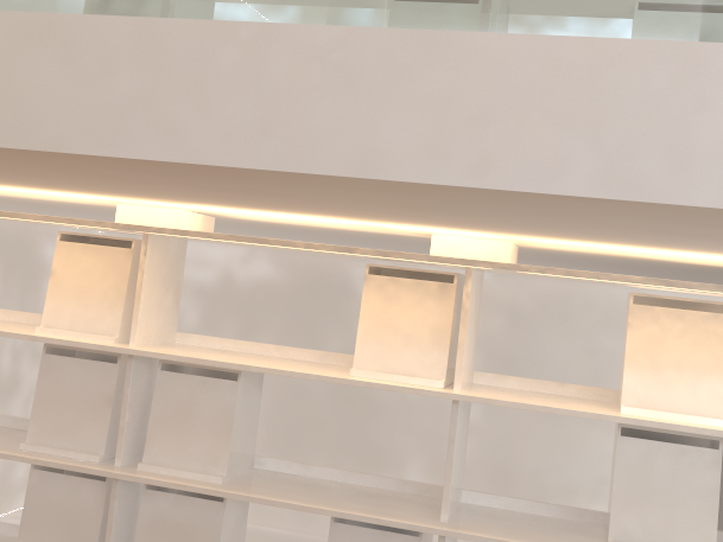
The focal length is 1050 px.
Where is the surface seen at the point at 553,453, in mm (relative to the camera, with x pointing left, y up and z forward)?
(-1187, -1126, 6690)

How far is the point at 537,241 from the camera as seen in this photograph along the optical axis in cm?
265

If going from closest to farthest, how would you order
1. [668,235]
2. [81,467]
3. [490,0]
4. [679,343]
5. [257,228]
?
1. [490,0]
2. [668,235]
3. [679,343]
4. [81,467]
5. [257,228]

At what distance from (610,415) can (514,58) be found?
4.28 ft

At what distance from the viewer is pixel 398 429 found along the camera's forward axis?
272 inches

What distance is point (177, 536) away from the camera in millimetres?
2899

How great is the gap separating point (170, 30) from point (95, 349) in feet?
4.73

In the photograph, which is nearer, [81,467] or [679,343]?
[679,343]

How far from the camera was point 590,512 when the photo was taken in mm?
2918

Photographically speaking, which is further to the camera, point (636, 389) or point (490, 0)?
point (636, 389)

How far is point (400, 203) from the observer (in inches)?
74.9

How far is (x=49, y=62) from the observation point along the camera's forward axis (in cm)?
163

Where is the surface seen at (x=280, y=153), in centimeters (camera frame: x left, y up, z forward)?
(12, 17, 154)

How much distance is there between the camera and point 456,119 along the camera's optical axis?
149 centimetres

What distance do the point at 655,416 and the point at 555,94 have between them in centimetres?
136

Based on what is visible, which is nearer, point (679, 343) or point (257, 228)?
point (679, 343)

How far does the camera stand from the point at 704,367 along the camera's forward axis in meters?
2.62

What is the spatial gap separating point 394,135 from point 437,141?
0.06 m

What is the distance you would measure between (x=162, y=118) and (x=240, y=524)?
5.70ft

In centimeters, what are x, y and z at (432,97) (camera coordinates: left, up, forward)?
(-10, 25, 150)

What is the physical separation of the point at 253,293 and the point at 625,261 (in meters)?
4.21

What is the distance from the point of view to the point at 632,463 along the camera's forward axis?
2.66m

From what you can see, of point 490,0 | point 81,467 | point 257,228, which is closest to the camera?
point 490,0
